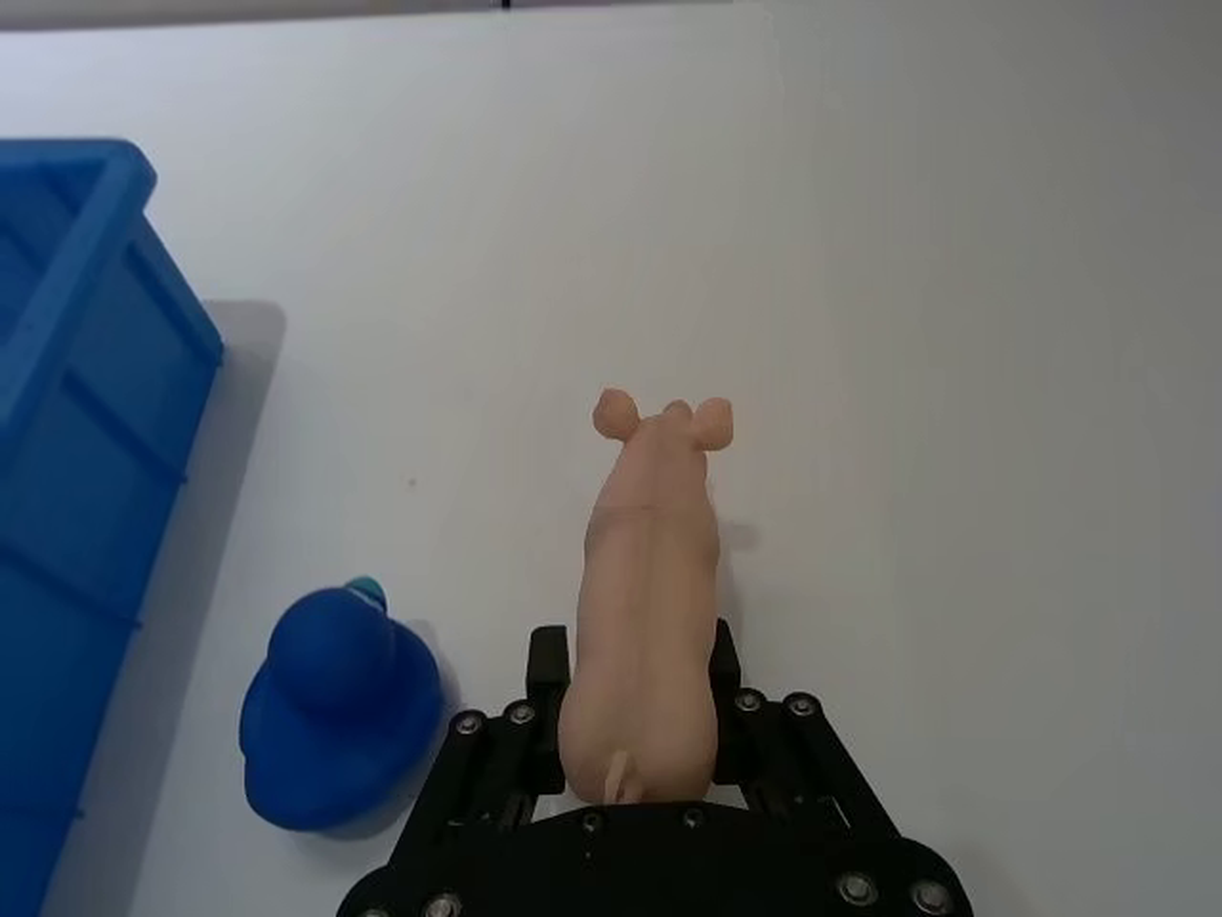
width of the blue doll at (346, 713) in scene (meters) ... 0.044
